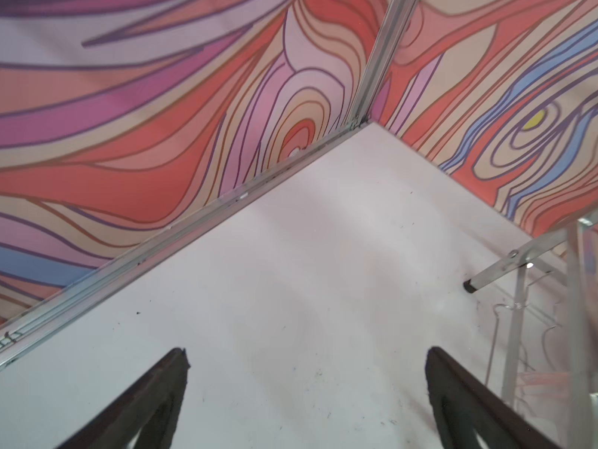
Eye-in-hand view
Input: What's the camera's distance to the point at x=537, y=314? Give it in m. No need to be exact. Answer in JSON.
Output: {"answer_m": 0.34}
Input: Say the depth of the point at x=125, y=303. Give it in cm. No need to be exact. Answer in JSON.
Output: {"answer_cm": 25}
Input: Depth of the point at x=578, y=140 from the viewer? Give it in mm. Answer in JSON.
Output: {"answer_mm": 362}
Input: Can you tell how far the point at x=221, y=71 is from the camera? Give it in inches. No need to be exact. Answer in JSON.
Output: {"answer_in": 10}
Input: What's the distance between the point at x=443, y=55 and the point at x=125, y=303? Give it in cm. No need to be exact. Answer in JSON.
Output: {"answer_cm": 57}
